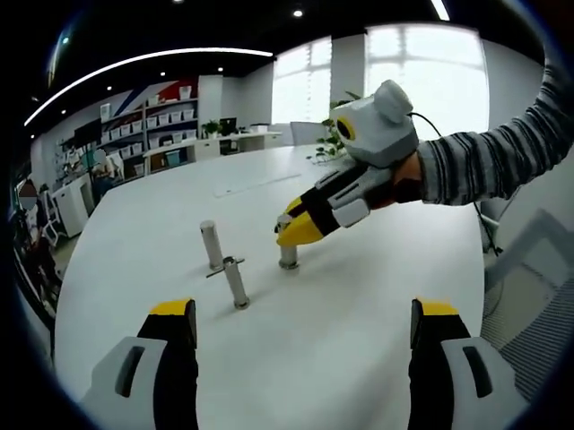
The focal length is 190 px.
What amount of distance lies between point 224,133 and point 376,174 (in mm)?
3734

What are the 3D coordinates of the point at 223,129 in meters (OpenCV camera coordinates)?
(-1.449, -1.726, 3.145)

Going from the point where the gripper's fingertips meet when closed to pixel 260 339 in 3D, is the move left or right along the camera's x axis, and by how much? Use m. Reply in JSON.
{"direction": "left", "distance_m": 0.040}

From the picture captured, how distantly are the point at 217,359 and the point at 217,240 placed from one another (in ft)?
0.47

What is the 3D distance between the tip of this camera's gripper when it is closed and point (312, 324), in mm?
70

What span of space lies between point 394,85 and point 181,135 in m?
5.21

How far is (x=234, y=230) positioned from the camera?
317mm

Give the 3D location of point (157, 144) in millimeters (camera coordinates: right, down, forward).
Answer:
(-3547, -1869, 3491)

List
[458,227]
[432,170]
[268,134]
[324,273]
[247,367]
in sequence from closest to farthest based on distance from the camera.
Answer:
[247,367] < [432,170] < [324,273] < [458,227] < [268,134]

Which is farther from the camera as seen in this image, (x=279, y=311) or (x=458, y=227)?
(x=458, y=227)

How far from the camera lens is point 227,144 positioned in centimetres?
351.0

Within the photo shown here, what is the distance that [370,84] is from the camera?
212.2 centimetres

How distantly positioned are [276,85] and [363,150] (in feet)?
15.23

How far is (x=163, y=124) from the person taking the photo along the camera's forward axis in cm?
339.3

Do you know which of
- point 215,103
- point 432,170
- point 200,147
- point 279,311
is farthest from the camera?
point 215,103

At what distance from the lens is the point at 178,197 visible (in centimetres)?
45.1

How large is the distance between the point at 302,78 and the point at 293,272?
400.4cm

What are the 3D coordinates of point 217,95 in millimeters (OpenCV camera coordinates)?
(-2301, -3487, 4140)

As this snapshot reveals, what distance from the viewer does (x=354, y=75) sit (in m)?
2.18

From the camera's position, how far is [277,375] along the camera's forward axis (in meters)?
0.12

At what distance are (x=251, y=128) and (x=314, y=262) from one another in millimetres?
3953

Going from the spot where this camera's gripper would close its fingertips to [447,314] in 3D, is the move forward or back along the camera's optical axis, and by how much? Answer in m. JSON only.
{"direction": "back", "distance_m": 0.049}

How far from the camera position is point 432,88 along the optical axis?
1.50 metres

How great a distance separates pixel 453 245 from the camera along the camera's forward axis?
11.04 inches

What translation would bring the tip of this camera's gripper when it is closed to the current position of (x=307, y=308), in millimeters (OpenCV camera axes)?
(5, 36, 70)

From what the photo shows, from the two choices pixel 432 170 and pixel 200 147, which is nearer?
pixel 432 170

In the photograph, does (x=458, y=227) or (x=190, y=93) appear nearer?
(x=458, y=227)
